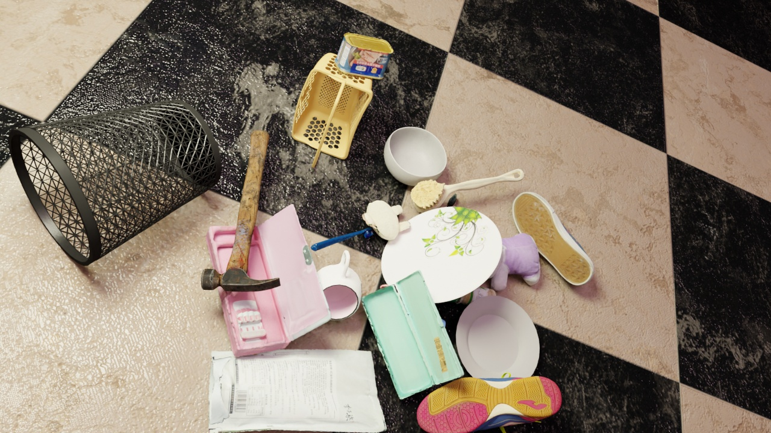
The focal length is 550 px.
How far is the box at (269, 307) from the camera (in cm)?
92.6
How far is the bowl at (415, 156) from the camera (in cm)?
117.4
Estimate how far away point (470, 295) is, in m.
1.041
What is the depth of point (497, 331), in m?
1.021
